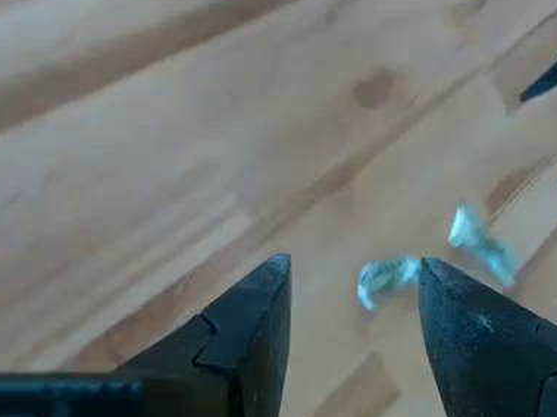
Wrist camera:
### depth of the spot at (551, 273) relative to the spot at (50, 397), how much more
The spot at (551, 273) sits 29.0 cm further back.

### What's the depth of the spot at (396, 9) in this frame?
Around 29.3 cm.

### Estimate the depth separation of the spot at (431, 53) relative to the spot at (512, 369).
Something like 23.8 cm.

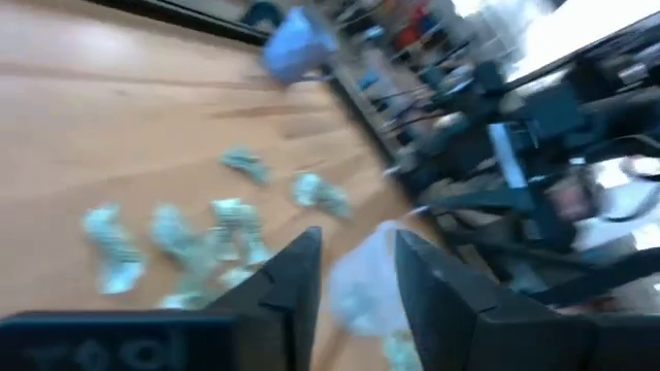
### depth of the spot at (352, 101) relative to the spot at (221, 290), how much more
The spot at (352, 101) sits 54.0 cm further back.

### What's the depth of the spot at (321, 138) in this frame?
Around 55.1 cm.

### Estimate the depth separation of the spot at (386, 287) relative to the spot at (96, 167).
Something like 6.9 cm.

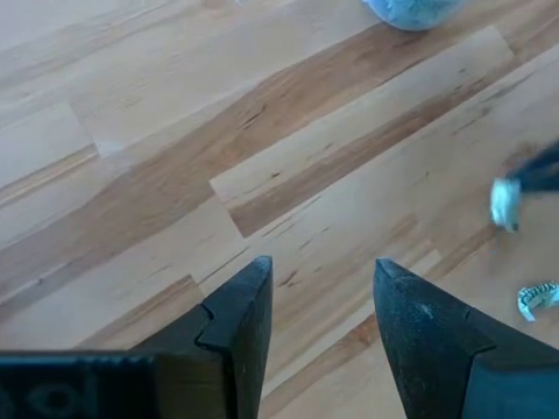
### What's the depth of the spot at (558, 34) in this frame?
Around 32.9 cm.

